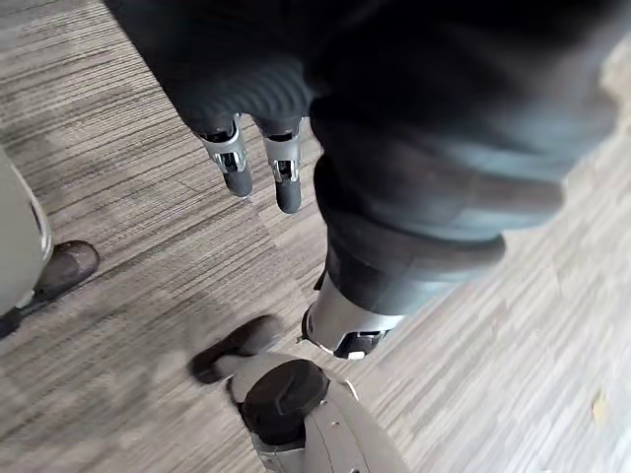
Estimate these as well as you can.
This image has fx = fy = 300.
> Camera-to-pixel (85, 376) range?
47cm
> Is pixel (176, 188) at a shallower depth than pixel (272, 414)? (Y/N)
N
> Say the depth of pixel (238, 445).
58cm
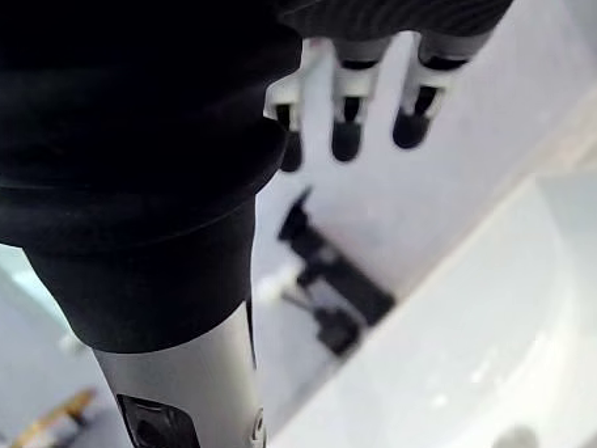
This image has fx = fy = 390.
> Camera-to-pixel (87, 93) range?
4cm
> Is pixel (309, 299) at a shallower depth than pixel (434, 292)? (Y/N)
N
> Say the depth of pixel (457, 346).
40cm
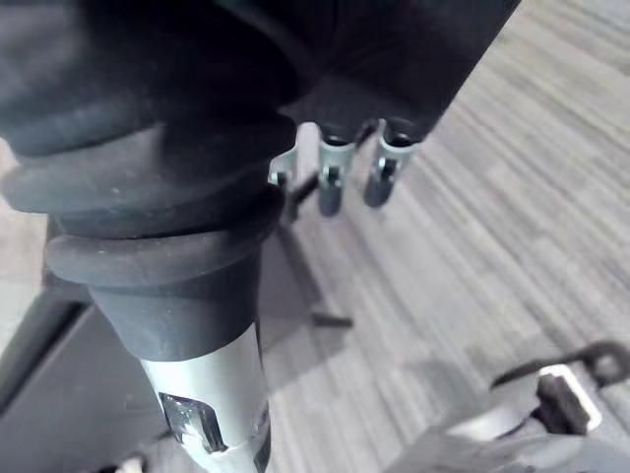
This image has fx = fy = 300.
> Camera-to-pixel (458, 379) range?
59cm
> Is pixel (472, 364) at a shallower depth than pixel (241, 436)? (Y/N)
N
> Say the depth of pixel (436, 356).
62cm
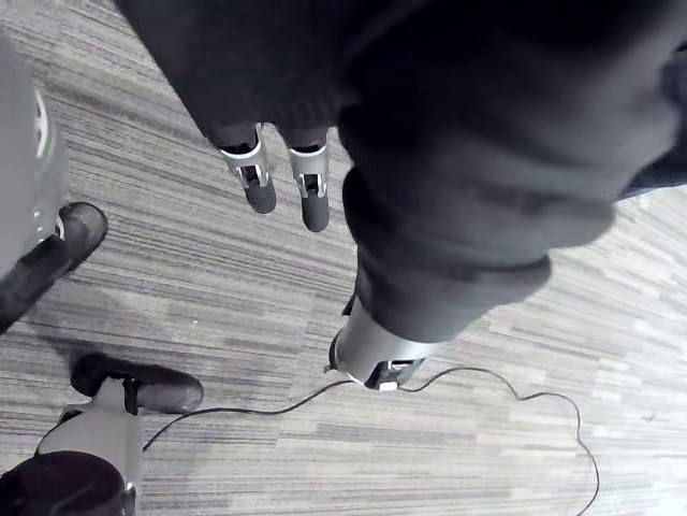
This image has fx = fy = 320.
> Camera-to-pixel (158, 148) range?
50cm
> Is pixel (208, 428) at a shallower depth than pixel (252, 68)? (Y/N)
N
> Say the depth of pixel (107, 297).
50cm
